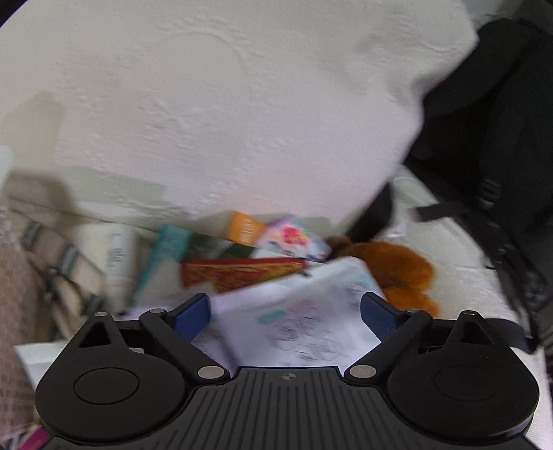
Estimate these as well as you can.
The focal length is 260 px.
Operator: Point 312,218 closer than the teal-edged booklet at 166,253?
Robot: No
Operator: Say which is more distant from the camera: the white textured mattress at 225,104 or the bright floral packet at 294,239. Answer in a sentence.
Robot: My answer is the bright floral packet.
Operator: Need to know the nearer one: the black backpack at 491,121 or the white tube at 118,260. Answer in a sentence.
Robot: The closer one is the white tube.
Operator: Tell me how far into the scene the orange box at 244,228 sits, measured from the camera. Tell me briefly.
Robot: Approximately 25.5 centimetres.
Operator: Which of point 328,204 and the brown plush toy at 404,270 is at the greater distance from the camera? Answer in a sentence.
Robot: The more distant is point 328,204.
